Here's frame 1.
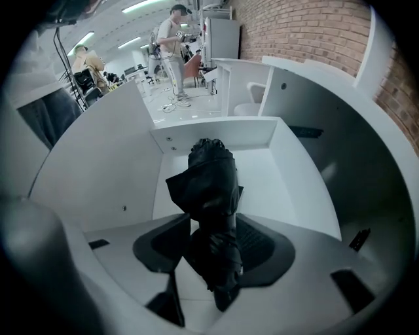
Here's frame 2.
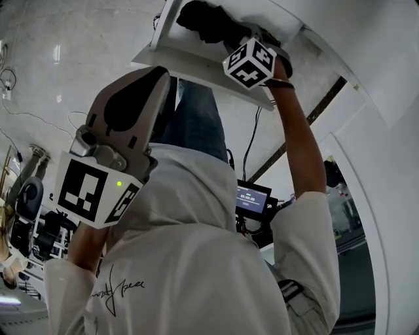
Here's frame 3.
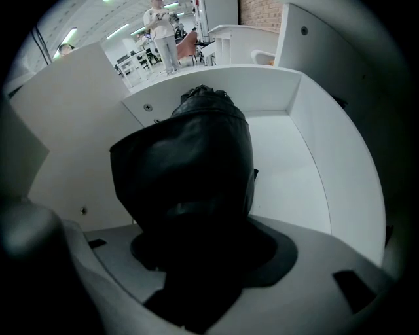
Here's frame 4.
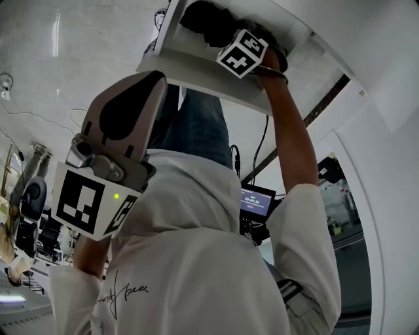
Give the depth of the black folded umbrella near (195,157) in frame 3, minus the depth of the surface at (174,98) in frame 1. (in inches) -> -65.6 inches
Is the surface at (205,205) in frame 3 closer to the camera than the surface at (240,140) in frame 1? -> yep
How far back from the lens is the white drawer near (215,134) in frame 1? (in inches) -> ~8.2 inches
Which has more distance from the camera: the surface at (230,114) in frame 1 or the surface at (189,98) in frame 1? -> the surface at (189,98) in frame 1
